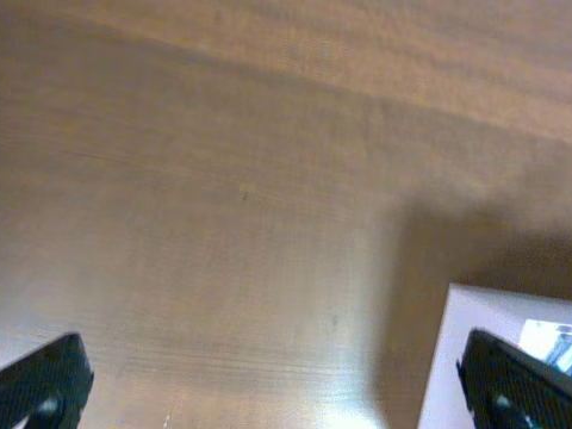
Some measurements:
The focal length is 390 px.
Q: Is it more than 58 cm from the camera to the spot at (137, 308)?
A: No.
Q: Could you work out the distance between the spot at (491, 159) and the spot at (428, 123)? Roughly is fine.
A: Around 7 cm.
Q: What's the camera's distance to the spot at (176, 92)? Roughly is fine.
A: Around 31 cm.
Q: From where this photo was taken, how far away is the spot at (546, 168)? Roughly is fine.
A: Around 36 cm.
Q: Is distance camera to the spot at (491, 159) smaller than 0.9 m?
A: Yes.
